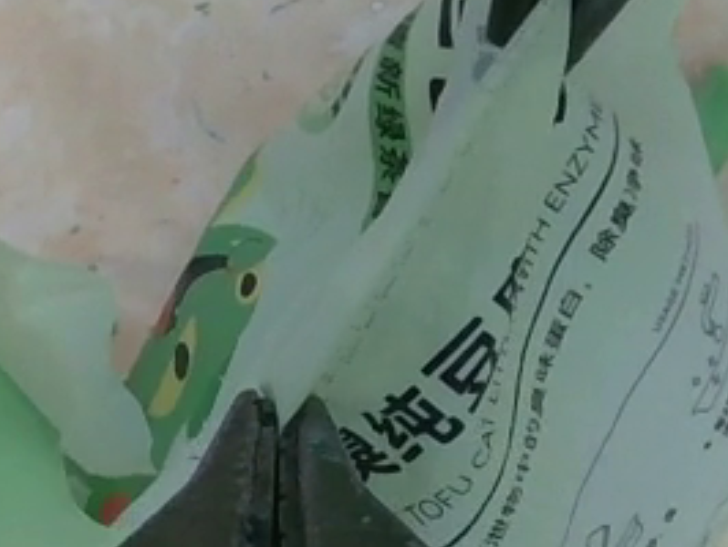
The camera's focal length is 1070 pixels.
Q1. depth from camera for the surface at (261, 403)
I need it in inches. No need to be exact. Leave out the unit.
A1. 6

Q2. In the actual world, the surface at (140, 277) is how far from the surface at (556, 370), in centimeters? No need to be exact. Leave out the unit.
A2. 24

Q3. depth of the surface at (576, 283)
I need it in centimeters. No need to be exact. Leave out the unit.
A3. 17

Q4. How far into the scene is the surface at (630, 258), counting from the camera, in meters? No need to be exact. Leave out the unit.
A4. 0.18

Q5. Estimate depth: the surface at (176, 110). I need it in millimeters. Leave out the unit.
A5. 383

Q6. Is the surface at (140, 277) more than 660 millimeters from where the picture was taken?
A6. no

